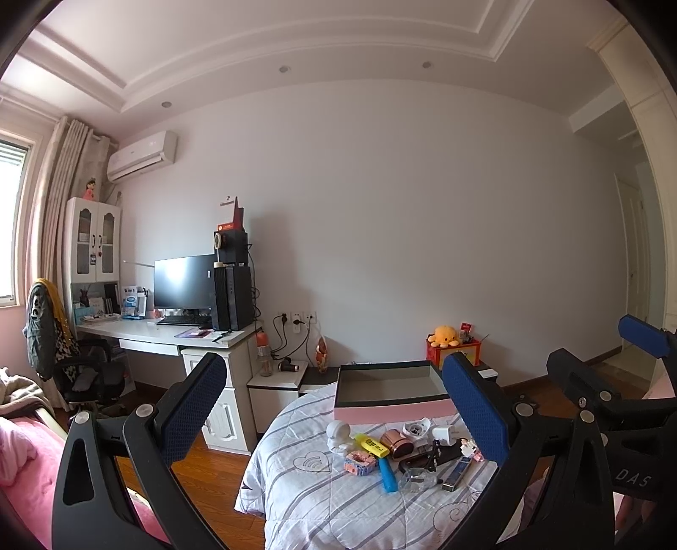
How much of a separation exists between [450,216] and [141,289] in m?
2.482

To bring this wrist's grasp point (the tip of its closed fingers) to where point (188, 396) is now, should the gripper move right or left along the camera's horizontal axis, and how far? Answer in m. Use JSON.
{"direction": "left", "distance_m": 0.051}

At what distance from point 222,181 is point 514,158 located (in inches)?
92.49

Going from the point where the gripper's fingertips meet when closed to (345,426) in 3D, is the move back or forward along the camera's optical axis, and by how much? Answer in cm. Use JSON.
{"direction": "forward", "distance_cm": 29.3}

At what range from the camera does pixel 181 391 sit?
0.077 meters

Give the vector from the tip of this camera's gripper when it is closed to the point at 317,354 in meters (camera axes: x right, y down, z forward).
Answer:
(-0.090, 0.438, 1.451)

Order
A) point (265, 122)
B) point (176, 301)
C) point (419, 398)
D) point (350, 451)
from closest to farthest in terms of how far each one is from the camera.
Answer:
point (350, 451) < point (419, 398) < point (176, 301) < point (265, 122)

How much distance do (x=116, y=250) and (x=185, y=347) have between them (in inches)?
58.37

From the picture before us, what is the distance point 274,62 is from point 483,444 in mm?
2139

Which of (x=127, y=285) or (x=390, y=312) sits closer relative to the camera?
(x=390, y=312)

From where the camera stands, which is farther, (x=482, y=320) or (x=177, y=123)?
(x=177, y=123)

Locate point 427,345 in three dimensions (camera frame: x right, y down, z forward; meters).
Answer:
(0.639, 0.452, 1.633)

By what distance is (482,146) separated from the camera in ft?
5.280

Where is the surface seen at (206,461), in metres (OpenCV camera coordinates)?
(-0.723, 1.053, 1.095)

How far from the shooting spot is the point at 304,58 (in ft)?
4.458

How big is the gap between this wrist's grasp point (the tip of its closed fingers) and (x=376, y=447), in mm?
372

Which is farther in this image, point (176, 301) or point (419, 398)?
point (176, 301)

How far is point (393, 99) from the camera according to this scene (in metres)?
1.645

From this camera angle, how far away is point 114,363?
4.709ft

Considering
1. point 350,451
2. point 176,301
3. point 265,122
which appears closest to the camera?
point 350,451

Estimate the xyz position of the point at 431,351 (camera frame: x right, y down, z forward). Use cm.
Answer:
(62.7, 46.0, 151.2)

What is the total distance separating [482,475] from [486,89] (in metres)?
2.605

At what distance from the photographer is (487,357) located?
162.3 cm

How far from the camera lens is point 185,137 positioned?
176.5 centimetres

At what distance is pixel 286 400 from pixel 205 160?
72.20 inches

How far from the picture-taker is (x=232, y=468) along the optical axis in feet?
3.544

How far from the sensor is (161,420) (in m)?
0.061
